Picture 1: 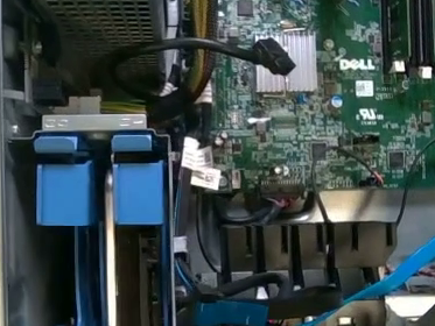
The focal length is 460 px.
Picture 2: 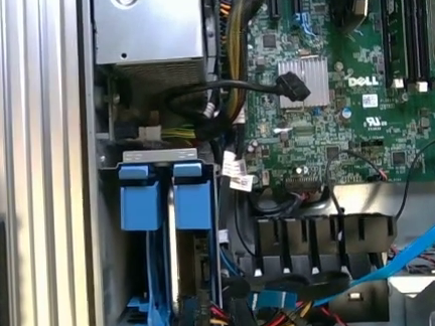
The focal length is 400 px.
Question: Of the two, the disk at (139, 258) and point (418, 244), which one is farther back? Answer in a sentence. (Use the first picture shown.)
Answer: Point (418, 244) is further.

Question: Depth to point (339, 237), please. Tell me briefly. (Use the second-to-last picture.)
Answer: 265 mm from the camera.

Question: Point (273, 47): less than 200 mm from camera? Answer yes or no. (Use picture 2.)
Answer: no

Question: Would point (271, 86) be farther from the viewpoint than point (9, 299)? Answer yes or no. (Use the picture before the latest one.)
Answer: yes

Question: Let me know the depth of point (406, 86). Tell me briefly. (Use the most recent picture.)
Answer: 358 mm.

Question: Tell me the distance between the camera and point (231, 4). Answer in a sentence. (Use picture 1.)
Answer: The depth is 348 mm.

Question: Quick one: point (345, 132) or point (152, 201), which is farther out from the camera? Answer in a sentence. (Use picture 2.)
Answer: That would be point (345, 132).

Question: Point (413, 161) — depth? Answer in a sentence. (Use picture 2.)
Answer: It's 365 mm away.

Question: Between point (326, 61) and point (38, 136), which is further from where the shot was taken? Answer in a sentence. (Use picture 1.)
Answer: I'd go with point (326, 61).

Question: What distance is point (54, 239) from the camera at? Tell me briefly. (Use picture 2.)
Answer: Maybe 395 mm.

